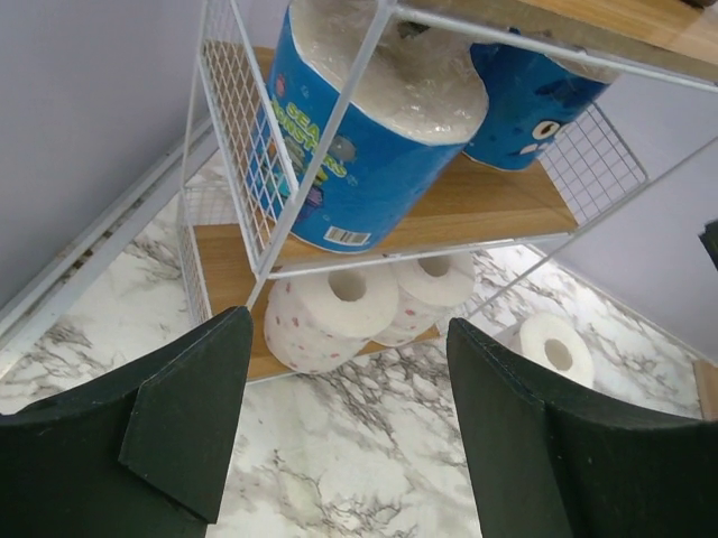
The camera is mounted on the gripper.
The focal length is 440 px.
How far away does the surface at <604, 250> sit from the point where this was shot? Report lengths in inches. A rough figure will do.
29
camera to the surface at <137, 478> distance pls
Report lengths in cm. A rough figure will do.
8
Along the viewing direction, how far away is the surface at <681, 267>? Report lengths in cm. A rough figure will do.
71
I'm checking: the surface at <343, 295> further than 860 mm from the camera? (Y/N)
N
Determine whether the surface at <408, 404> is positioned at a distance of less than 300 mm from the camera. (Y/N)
N
